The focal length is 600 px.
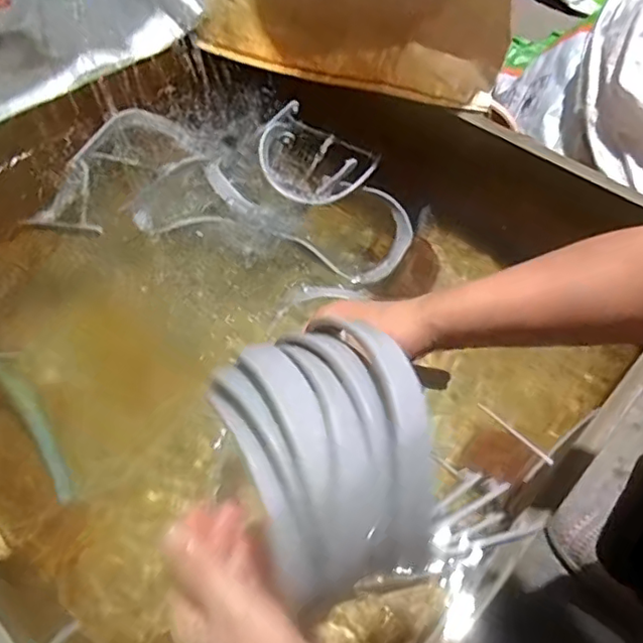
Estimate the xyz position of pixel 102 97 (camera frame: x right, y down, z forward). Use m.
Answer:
(-0.368, -0.376, 0.998)

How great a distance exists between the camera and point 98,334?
30.81 inches

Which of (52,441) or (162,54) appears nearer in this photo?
(52,441)

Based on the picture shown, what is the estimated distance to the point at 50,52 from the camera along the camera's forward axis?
3.084 ft

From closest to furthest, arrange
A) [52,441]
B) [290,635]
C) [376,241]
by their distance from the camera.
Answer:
[290,635]
[52,441]
[376,241]

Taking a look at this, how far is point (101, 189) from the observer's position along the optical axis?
89.6 cm

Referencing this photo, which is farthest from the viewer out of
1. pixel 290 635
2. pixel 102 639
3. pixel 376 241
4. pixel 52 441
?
pixel 376 241

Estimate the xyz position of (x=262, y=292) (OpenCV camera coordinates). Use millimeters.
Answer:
(-79, -39, 798)

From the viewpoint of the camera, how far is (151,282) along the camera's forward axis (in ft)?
2.583

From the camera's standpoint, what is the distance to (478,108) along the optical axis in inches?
33.20

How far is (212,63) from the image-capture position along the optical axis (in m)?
1.010

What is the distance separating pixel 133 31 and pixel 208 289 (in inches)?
20.00

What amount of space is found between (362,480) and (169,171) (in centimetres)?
73.0

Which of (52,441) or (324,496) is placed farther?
(52,441)

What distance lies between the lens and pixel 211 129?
0.957 metres

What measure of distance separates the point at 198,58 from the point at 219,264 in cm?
42.3

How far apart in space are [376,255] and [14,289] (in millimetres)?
502

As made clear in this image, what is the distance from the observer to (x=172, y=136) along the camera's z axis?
0.967m

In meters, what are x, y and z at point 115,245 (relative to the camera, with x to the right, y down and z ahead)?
(-0.290, -0.107, 0.838)

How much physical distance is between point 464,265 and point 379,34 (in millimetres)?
406

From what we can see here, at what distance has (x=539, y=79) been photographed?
1024 mm

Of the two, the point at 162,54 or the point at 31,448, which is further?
the point at 162,54

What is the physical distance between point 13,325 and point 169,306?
201 mm
